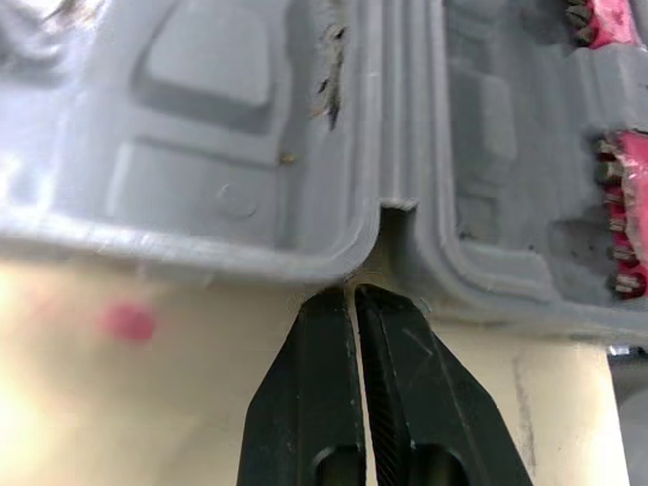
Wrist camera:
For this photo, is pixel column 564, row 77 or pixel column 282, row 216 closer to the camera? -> That's pixel column 282, row 216.
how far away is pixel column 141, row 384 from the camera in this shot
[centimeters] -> 8.1 cm or so.
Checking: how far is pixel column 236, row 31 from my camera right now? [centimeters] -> Its depth is about 9.6 cm.
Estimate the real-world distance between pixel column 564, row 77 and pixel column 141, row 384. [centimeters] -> ~13.1 cm
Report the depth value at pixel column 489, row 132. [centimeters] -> About 11.6 cm from the camera.
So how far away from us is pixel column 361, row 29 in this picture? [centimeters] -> 9.6 cm from the camera.
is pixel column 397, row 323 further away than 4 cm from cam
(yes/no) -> Yes
